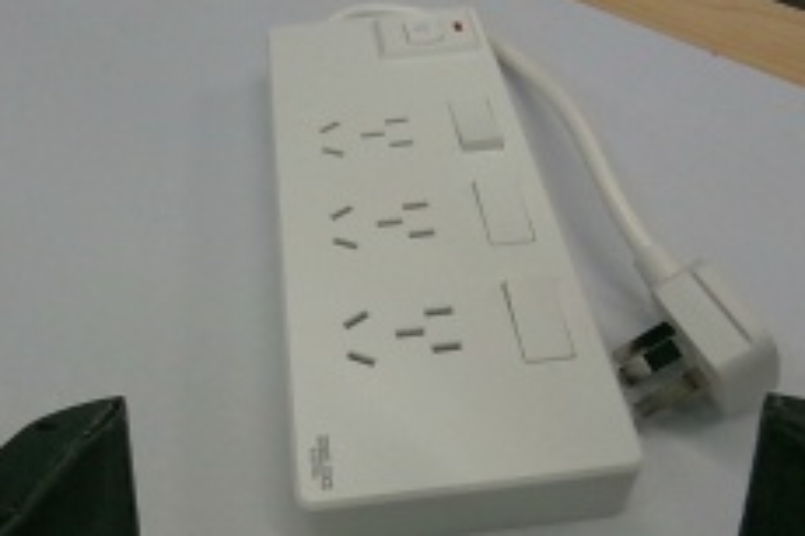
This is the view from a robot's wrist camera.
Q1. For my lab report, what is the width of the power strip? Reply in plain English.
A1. Measured across, the power strip comes to 8.3 cm.

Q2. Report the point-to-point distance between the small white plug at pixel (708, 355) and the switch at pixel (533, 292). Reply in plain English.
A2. Between the small white plug at pixel (708, 355) and the switch at pixel (533, 292), the distance is 4.9 cm.

